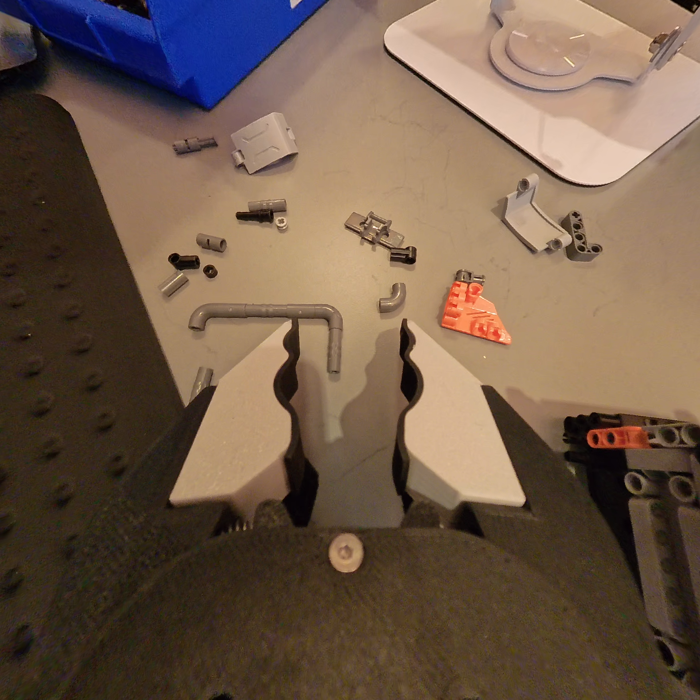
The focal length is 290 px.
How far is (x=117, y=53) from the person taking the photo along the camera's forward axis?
203 mm

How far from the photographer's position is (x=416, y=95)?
0.230 m

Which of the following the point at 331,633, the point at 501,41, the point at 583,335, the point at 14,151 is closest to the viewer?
the point at 331,633

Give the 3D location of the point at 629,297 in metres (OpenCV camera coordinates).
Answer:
(0.163, -0.031, 0.171)

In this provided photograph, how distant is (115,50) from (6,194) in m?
0.123

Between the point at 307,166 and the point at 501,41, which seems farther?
the point at 501,41

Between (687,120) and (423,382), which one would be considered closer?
(423,382)

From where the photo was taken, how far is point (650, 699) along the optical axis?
0.127 ft

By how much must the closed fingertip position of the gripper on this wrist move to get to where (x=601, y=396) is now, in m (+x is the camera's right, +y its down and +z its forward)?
(0.130, 0.039, 0.001)

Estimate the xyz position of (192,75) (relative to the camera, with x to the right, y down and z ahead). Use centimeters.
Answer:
(-10.5, -18.3, 19.6)

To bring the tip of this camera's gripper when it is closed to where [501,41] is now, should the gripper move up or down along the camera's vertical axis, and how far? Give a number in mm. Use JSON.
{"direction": "up", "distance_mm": 231}

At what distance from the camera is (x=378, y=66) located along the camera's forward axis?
0.794 feet

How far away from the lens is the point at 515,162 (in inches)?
8.09

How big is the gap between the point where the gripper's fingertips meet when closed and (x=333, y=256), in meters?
0.056

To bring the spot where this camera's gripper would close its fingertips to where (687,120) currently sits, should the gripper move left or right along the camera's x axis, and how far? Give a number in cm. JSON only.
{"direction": "right", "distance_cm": 23.9}

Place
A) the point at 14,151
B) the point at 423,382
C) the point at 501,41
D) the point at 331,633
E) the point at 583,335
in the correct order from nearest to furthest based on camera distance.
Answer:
the point at 331,633 < the point at 423,382 < the point at 583,335 < the point at 14,151 < the point at 501,41

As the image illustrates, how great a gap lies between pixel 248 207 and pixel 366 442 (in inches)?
6.70

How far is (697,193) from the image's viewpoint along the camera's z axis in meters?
0.193

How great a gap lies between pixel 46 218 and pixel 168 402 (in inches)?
5.49

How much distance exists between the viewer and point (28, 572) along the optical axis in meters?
0.116

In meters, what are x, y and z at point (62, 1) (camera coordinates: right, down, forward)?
(-0.184, -0.223, 0.188)

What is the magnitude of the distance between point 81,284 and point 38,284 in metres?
0.022

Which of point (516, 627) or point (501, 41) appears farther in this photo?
point (501, 41)

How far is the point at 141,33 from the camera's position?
0.178 meters

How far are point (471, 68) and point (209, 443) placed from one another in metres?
0.322

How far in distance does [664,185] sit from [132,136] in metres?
0.379

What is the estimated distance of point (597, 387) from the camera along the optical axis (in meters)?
0.155
